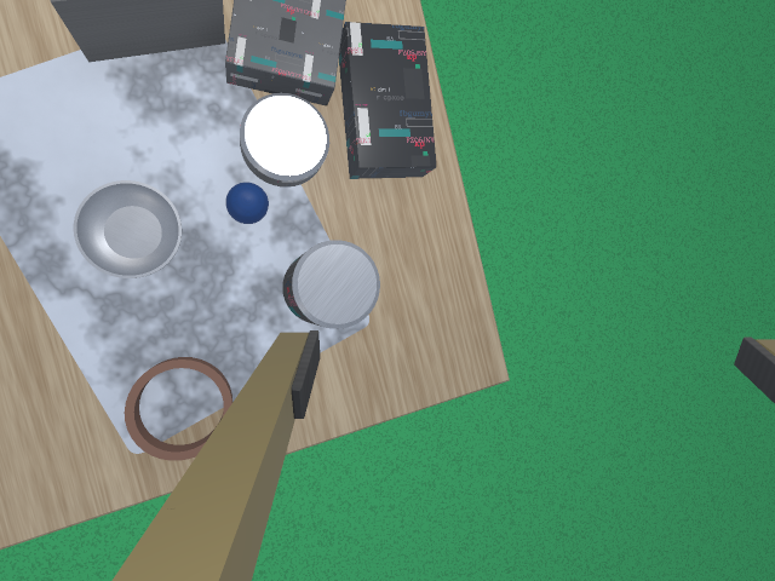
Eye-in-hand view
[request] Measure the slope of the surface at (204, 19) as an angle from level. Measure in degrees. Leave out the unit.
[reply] 90
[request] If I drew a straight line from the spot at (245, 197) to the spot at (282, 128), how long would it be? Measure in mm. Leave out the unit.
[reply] 77
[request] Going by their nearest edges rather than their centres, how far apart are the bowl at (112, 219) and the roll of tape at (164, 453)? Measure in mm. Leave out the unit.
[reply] 80
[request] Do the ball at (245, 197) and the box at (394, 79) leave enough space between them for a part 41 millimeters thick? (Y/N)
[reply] Y
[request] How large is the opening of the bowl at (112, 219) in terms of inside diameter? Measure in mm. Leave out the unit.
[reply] 83
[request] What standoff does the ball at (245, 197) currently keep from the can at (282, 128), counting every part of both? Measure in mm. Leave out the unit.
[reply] 11
